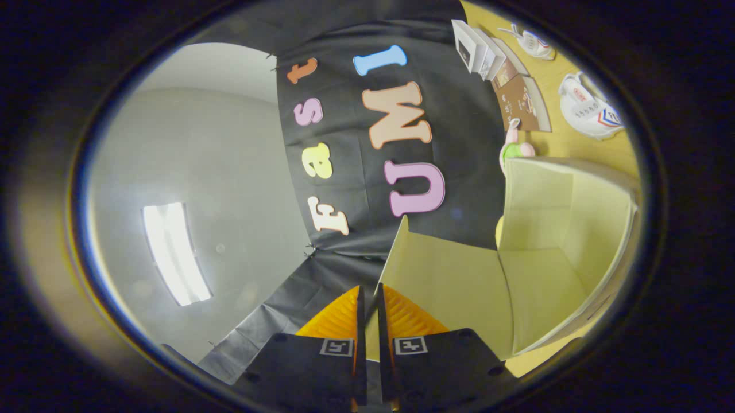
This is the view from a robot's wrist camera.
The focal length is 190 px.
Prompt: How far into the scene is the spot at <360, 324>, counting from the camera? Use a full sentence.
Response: The spot at <360, 324> has a depth from the camera of 8.5 cm.

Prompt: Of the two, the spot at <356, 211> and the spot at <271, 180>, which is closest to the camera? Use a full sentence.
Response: Weighing the spot at <356, 211> against the spot at <271, 180> for camera distance, the nearer is the spot at <356, 211>.

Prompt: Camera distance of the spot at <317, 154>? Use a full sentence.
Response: In this image, the depth of the spot at <317, 154> is roughly 100.4 cm.

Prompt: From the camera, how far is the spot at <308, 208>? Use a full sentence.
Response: Relative to the camera, the spot at <308, 208> sits at a depth of 123.5 cm.

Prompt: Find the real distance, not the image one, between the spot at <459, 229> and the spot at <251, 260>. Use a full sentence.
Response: Measured point to point, the spot at <459, 229> and the spot at <251, 260> are 145.2 cm apart.

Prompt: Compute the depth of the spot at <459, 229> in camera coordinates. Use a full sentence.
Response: The spot at <459, 229> has a depth from the camera of 88.3 cm.

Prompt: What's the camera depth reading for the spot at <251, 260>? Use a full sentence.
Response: By my estimate, the spot at <251, 260> is 121.0 cm from the camera.

